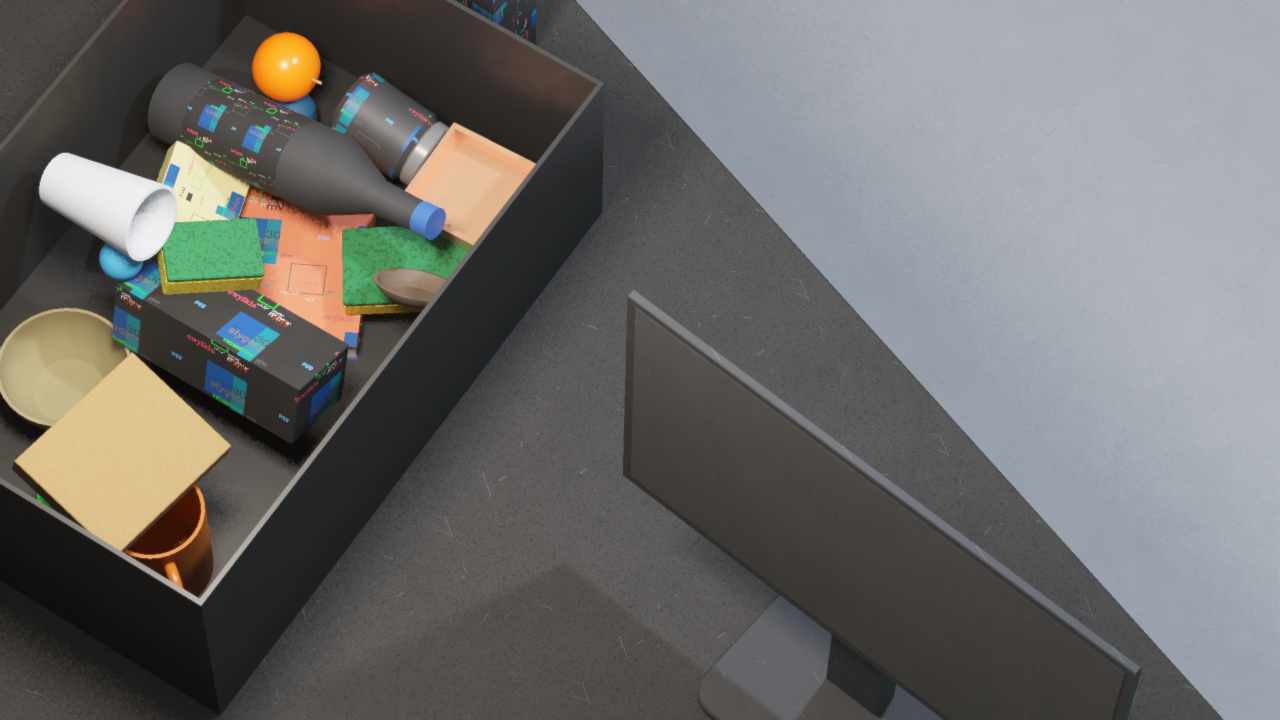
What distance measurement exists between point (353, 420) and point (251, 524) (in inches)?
8.68

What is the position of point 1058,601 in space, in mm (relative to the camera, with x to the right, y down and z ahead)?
(365, 211, 3672)

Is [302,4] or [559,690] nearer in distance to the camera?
[559,690]

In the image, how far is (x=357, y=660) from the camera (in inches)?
143.10

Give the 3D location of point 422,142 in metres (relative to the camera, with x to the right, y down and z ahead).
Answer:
(-0.196, -0.196, 3.792)

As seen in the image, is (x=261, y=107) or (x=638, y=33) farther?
(x=638, y=33)

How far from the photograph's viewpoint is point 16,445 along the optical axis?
3.727 metres

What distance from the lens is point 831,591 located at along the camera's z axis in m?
3.453

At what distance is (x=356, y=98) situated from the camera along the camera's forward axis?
3796 millimetres

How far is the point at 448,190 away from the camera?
378.6 cm

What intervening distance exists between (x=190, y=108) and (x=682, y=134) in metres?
0.459

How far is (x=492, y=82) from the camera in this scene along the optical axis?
12.369 feet

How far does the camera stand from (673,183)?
12.699 feet

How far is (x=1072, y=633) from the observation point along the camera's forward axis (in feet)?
10.467

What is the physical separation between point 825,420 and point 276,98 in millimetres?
578

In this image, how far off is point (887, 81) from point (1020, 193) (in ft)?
0.708

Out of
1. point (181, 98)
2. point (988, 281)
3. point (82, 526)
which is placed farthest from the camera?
point (988, 281)
